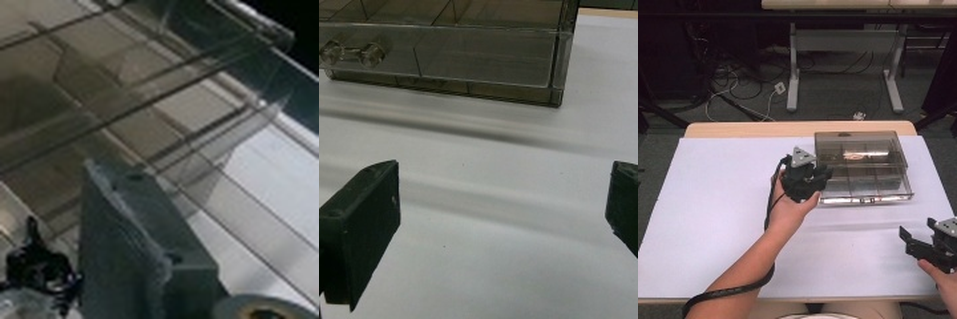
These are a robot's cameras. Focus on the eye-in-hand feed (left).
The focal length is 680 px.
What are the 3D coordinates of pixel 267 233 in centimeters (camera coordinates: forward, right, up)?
(28.7, 4.1, -3.0)

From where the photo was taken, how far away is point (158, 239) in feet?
0.284

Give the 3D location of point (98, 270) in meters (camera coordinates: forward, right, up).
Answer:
(0.099, -0.009, -0.016)

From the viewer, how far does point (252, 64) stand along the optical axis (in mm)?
290

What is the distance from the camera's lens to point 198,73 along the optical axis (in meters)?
0.254

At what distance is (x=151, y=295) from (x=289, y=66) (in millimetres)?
225

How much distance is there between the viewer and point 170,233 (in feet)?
0.290

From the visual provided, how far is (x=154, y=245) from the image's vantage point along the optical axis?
85 millimetres

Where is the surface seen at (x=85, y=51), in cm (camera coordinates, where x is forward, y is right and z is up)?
(27.5, -3.0, 4.3)

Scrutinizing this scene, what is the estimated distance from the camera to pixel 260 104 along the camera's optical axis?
0.992 ft

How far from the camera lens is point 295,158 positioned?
30.0 cm

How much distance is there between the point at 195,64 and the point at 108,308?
172 mm

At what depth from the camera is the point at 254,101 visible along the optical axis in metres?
0.300

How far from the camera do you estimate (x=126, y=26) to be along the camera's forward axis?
0.309 metres

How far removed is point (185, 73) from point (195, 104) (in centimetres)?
2.8
